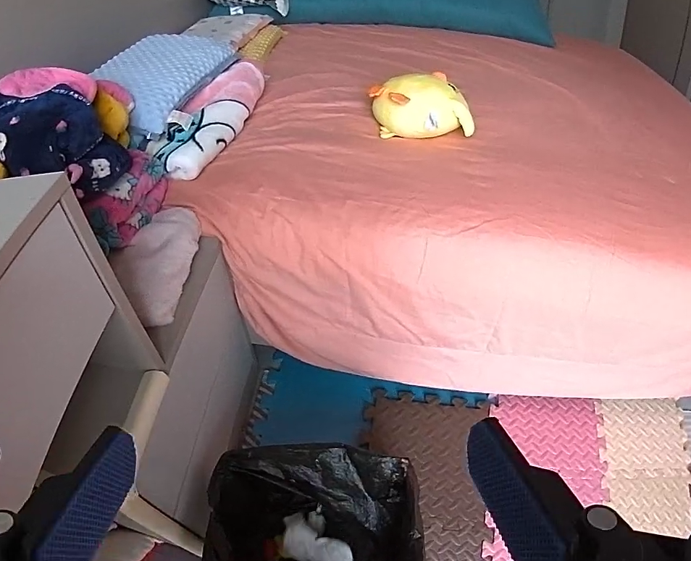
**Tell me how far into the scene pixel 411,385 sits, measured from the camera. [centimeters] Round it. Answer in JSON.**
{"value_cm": 102}

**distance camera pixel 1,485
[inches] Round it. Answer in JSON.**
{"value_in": 10}

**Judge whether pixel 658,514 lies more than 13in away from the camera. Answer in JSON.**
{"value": true}

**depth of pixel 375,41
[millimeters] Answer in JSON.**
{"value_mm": 1385}

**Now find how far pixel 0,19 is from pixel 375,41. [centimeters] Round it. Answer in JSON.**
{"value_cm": 116}

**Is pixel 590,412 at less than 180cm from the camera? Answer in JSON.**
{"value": true}

